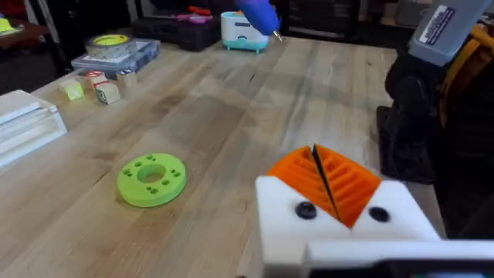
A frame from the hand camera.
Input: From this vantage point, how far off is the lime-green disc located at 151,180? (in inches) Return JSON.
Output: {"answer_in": 15.4}
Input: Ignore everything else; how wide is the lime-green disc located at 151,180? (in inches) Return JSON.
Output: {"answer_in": 3.4}
